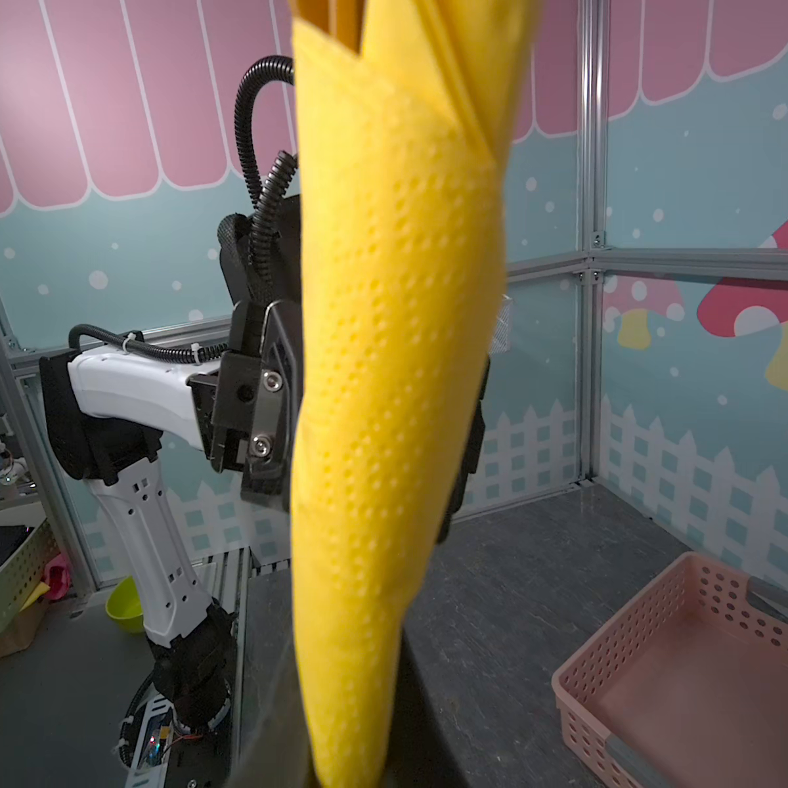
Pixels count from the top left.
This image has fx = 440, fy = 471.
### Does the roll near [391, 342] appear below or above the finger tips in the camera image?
Above.

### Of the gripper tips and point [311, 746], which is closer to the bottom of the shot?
Point [311, 746].

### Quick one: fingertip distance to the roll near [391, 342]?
Roughly 2.7 in.

